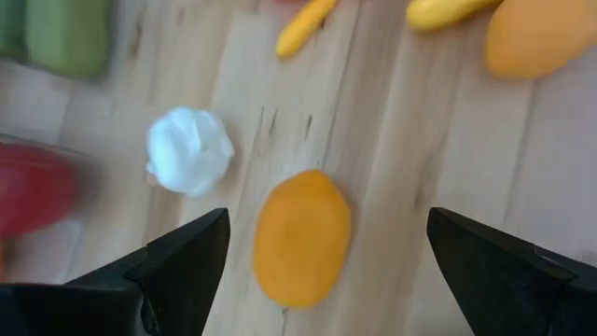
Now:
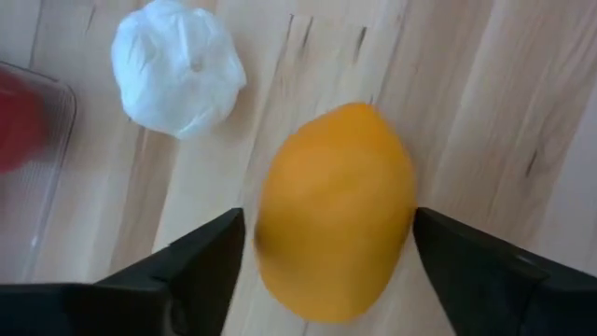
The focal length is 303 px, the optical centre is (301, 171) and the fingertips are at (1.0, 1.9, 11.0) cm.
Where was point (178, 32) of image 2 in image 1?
[193, 129]
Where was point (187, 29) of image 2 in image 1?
[198, 127]
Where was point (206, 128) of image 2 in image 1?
[210, 187]
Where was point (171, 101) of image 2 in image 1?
[188, 172]
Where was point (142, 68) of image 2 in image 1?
[171, 154]
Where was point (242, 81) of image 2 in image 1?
[231, 154]
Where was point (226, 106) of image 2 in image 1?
[222, 171]
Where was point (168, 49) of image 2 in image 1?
[187, 140]
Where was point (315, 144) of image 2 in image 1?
[284, 198]
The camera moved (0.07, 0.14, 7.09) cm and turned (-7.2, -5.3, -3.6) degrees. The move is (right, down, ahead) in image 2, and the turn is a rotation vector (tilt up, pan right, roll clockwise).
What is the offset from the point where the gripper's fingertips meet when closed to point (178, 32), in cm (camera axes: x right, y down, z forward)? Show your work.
Same point in image 1: (193, 129)
Lens distortion: small
Corrected for the turn = (193, 129) rotated by (7.2, 5.3, 3.6) degrees = (225, 85)
Shift in y = 85 − 32 = 53 px
Pixels from centre = 85 − 171 = -86 px
Depth = (focal length × move down − pixels from centre × move ahead) / shift = (303 × 0.14 − (-86) × 7.09) / 53 = (42.42 − (-609.74)) / 53 = 652.16 / 53 = 12.3 cm
Right of the camera = (x − centre x) × depth / focal length = (178 − 301) × 12.3 / 303 = -5.0 cm
Down from the camera = (y − centre y) × depth / focal length = (32 − 171) × 12.3 / 303 = -5.6 cm
Offset = (right, down, depth) − fingertips = (-5.0, -5.6, 12.3) − (1.0, 1.9, 11.0) = (-6.0, -7.5, 1.3) cm
Would the fingertips close on that exact spot? no
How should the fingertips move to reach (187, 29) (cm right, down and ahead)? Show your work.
Same point in image 1: (198, 127)
Lens distortion: small
Corrected for the turn = (198, 127) rotated by (7.2, 5.3, 3.6) degrees = (230, 83)
Shift in y = 83 − 29 = 54 px
Pixels from centre = 83 − 171 = -88 px
Depth = (focal length × move down − pixels from centre × move ahead) / shift = (303 × 0.14 − (-88) × 7.09) / 54 = (42.42 − (-623.92)) / 54 = 666.34 / 54 = 12.3 cm
Right of the camera = (x − centre x) × depth / focal length = (187 − 301) × 12.3 / 303 = -4.6 cm
Down from the camera = (y − centre y) × depth / focal length = (29 − 171) × 12.3 / 303 = -5.8 cm
Offset = (right, down, depth) − fingertips = (-4.6, -5.8, 12.3) − (1.0, 1.9, 11.0) = (-5.6, -7.7, 1.3) cm
Would the fingertips close on that exact spot? no
